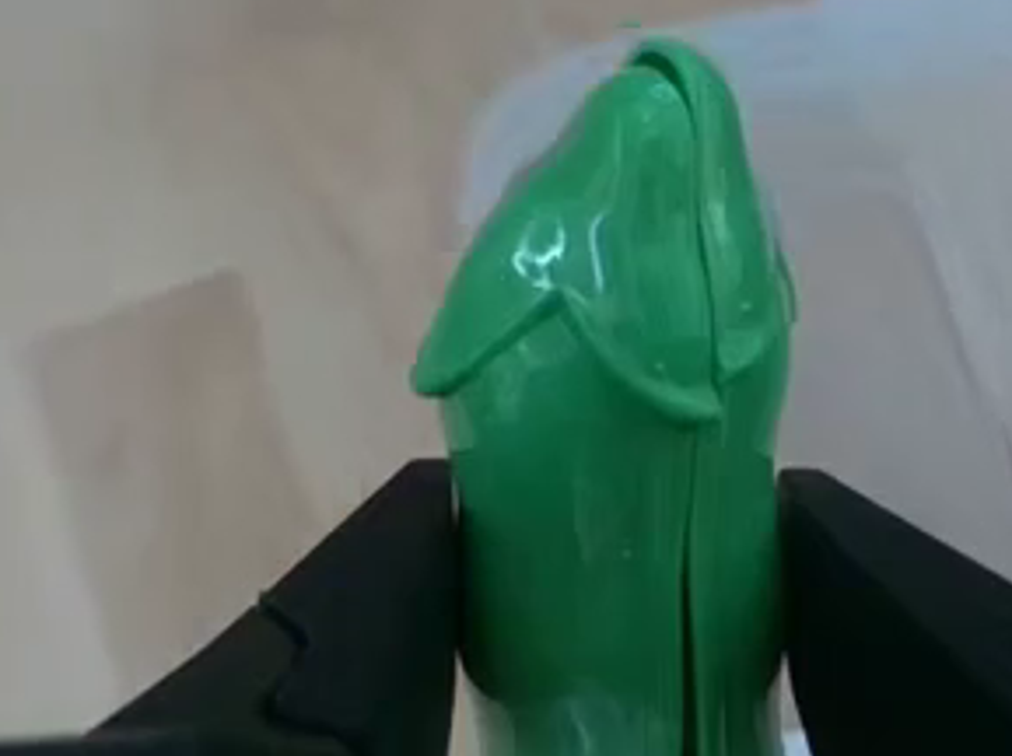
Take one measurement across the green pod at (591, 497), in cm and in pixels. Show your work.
True span ≈ 2.6 cm
Opposite edges: (460, 497), (775, 497)
Span in pixels = 775 - 460 = 315 px
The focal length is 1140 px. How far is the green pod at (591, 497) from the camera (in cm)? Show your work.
Depth = focal length × true span / span in pixels = 1140 × 2.6 / 315 = 9.4 cm
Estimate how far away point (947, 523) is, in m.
0.230
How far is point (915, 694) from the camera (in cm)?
7.6
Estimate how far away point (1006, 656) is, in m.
0.069
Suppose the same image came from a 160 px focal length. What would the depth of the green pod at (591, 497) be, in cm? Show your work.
Depth = focal length × true span / span in pixels = 160 × 2.6 / 315 = 1.3 cm
